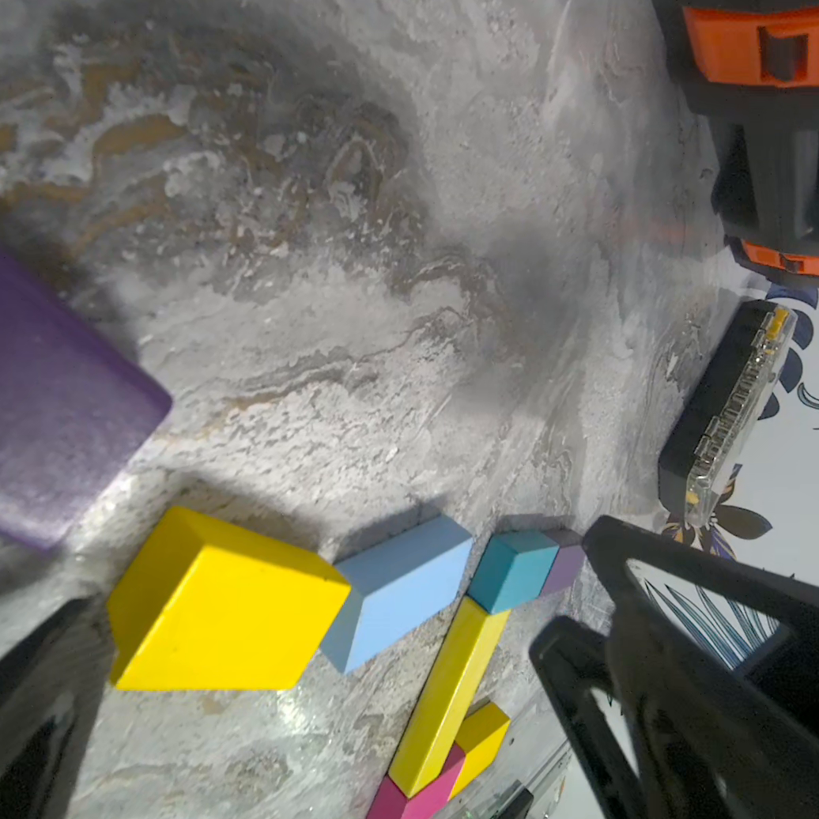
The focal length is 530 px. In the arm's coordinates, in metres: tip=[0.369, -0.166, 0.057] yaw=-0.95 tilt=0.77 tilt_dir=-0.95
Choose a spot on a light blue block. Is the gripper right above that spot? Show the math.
Light blue block: at (404, 578)
Spot straight below the gripper: (223, 496)
Gap right in the picture ≈ 0.049 m
Gap up in the picture ≈ -0.055 m
Picture right, in the arm's axes = (cos(yaw), sin(yaw)) = (cos(-0.95), sin(-0.95)) = (0.582, -0.813)
Picture up, in the arm's axes = (-sin(yaw), cos(yaw)) = (0.813, 0.582)
Move = gap right × picture right + gap up × picture up = 0.049 × (0.582, -0.813) + (-0.055) × (0.813, 0.582) = (-0.016, -0.072) m
Goal = tip + move = (0.369, -0.166) + (-0.016, -0.072) = (0.353, -0.238) m
Length of the move = √((-0.016)² + (-0.072)²) = 0.074 m
Lined up (within 0.02 m)? 0.074 ≥ 0.02, so no
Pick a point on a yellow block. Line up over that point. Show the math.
Yellow block: at (224, 604)
Spot straight below the gripper: (223, 496)
Gap right in the picture ≈ -0.011 m
Gap up in the picture ≈ -0.013 m
Picture right, in the arm's axes = (cos(yaw), sin(yaw)) = (cos(-0.95), sin(-0.95)) = (0.582, -0.813)
Picture up, in the arm's axes = (-sin(yaw), cos(yaw)) = (0.813, 0.582)
Move = gap right × picture right + gap up × picture up = -0.011 × (0.582, -0.813) + (-0.013) × (0.813, 0.582) = (-0.017, 0.001) m
Goal = tip + move = (0.369, -0.166) + (-0.017, 0.001) = (0.352, -0.165) m
Length of the move = √((-0.017)² + 0.001²) = 0.017 m
Lined up to begin with (within 0.02 m)? 0.017 < 0.02, so yes
